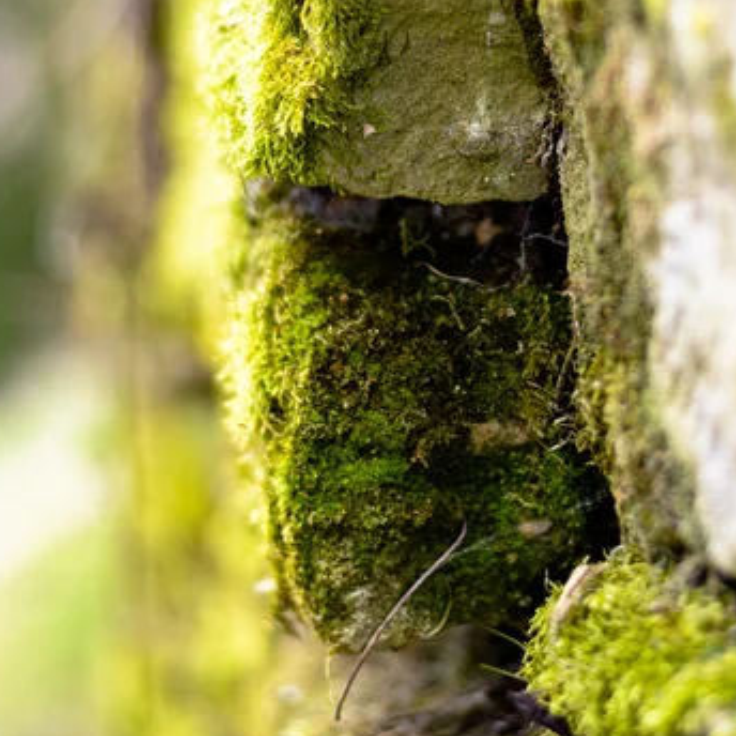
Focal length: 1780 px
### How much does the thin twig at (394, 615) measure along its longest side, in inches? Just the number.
1.9

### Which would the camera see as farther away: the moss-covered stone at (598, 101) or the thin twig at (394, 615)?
thin twig

